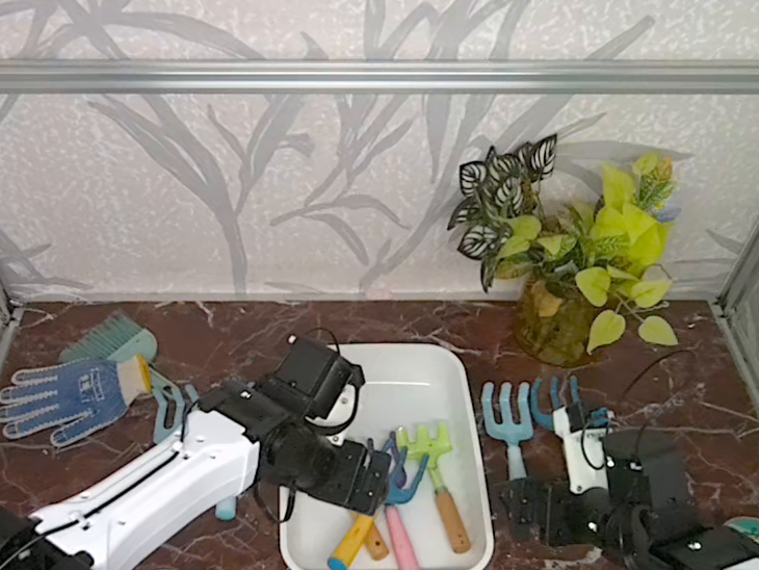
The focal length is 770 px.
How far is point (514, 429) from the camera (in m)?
1.07
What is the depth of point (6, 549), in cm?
46.6
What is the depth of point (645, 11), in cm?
92.5
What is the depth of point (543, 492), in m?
0.77
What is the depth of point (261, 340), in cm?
118.1
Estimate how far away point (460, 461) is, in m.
1.03
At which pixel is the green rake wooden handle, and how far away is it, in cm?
(438, 442), 104.7 cm
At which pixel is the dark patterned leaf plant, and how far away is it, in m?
(497, 188), 1.055 m
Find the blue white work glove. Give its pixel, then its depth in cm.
(61, 402), 109.9 cm
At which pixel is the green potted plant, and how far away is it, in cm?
(578, 276), 94.1 cm
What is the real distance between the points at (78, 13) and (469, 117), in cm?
51.0
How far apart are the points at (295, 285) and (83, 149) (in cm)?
38.2
